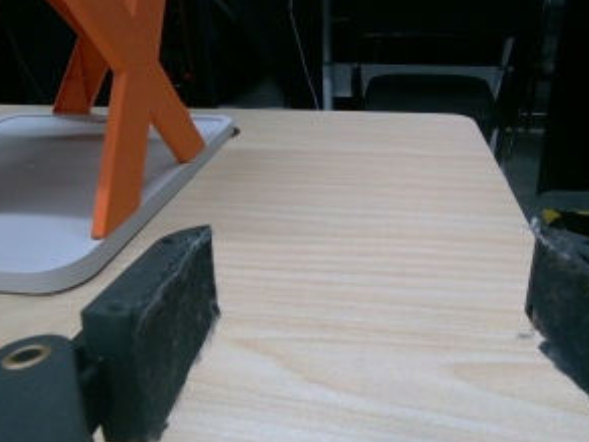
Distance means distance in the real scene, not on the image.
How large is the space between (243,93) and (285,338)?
7.554 ft

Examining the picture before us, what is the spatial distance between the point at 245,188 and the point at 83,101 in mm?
242

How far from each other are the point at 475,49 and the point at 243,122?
172.3 centimetres

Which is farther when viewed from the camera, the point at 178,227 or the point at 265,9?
the point at 265,9

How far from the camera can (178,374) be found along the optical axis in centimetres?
8.2

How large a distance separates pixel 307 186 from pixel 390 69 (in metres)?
1.748

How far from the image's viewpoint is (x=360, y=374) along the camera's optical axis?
164 mm

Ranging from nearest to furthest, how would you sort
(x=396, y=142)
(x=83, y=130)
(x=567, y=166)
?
(x=396, y=142) < (x=83, y=130) < (x=567, y=166)

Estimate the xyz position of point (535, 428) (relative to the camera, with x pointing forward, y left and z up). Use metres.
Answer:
(0.138, -0.080, -0.069)

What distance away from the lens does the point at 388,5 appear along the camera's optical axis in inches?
43.53

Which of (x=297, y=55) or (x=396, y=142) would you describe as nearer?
(x=396, y=142)

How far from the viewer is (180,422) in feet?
0.500

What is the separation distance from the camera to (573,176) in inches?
44.42

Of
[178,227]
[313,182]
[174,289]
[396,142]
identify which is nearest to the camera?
[174,289]

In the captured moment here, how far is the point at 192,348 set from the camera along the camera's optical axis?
8.9 centimetres

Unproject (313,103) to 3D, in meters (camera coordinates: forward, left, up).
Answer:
(2.171, -0.098, 0.579)

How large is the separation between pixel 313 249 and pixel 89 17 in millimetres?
157

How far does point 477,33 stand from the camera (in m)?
1.078

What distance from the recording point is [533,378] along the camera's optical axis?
15.5 centimetres

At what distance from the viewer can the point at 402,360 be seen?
0.168 m

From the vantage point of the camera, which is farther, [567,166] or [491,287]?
[567,166]

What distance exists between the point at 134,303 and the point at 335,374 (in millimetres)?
113

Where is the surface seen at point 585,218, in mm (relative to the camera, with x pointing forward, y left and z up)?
(1333, -940, 7)
